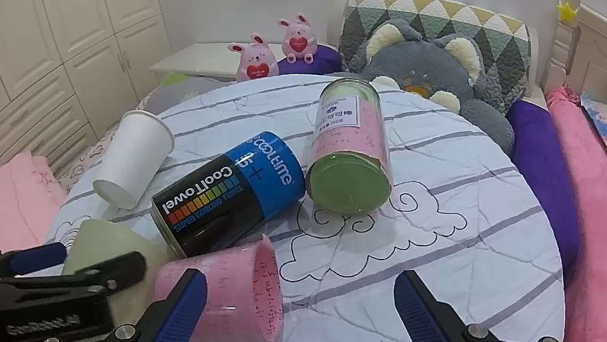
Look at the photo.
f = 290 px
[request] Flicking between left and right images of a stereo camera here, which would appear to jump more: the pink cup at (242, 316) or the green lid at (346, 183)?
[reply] the pink cup
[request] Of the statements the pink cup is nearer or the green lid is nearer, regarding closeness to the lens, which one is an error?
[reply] the green lid is nearer
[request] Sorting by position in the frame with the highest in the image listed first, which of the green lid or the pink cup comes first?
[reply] the green lid
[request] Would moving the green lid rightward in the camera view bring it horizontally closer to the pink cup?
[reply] no
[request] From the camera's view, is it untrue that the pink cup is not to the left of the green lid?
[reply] yes
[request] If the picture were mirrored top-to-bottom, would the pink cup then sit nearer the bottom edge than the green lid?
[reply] no
